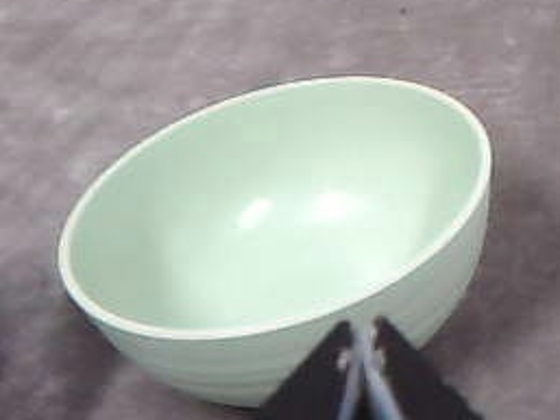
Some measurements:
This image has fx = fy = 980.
Q1. Tell me how far into the scene pixel 301,270 sits, measured from the camera. In centimeters, please. Just the number.
A1. 35.5

Q2. Checking: how far is pixel 118,112 from my camera right now? In centimeters, please. Just the number.
A2. 50.7

Q3. I'd like the distance from the camera to pixel 16,164. In centimeters, please. Just the number.
A3. 48.8

Q4. Please tell me the depth of pixel 399,392 as seen from the camera. In centimeters, please. Just the number.
A4. 10.8

Q5. Give me the range from the camera to pixel 258,99. In centimeters, please. Just the number.
A5. 36.6

Q6. Give the 3D distance separating pixel 445,68 and pixel 258,99. In centimeters, please. Just the number.
A6. 12.5

Q7. How far is pixel 445,68 from where the picture was taken? In centimeters, please. Just the number.
A7. 45.3

